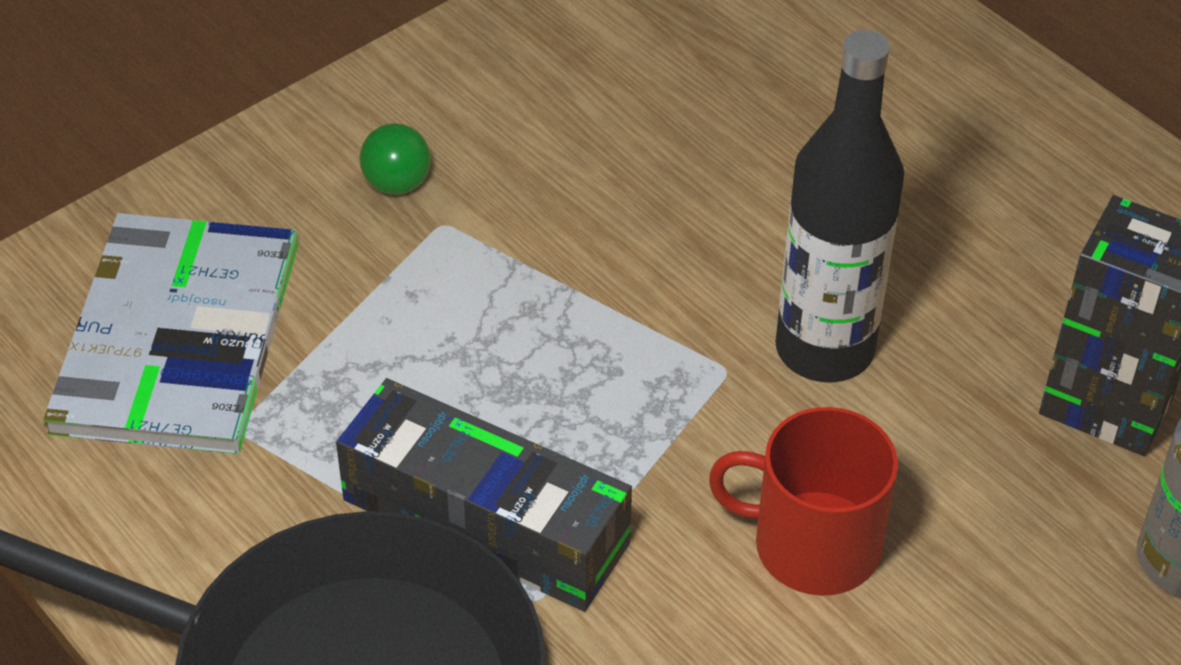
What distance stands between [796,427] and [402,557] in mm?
285

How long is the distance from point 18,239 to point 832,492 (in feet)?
2.197

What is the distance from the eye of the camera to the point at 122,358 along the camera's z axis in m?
1.623

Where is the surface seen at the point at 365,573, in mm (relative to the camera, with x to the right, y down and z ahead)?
(-155, 166, 1512)

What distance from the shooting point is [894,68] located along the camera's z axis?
73.30 inches

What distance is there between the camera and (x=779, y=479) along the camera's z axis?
153.4 cm

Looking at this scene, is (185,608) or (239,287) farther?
(239,287)

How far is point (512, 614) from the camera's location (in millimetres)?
1464

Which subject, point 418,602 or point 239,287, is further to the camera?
point 239,287

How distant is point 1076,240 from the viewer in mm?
1733

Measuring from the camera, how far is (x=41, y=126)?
281.1 centimetres

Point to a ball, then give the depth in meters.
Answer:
[395,159], 1.718 meters

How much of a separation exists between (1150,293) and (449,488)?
491 mm

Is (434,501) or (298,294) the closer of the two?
(434,501)

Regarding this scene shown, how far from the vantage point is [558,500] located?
4.845 ft

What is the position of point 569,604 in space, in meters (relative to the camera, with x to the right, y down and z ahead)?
(-0.014, 0.187, 1.503)

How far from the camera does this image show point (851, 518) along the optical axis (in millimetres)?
1446

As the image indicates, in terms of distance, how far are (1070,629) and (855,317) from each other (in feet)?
0.879
